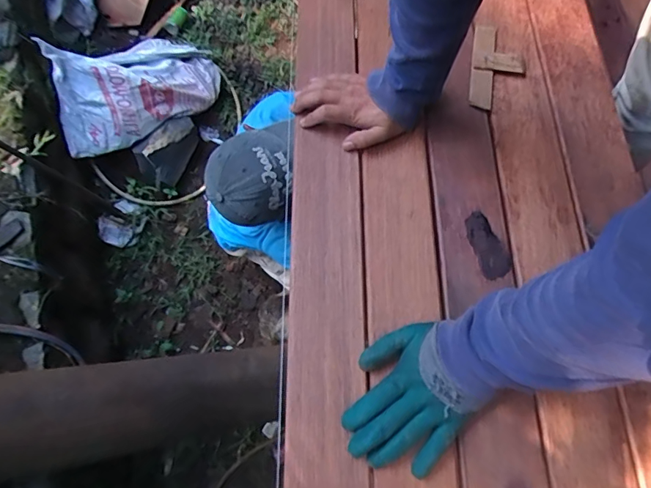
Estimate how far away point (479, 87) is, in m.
0.658
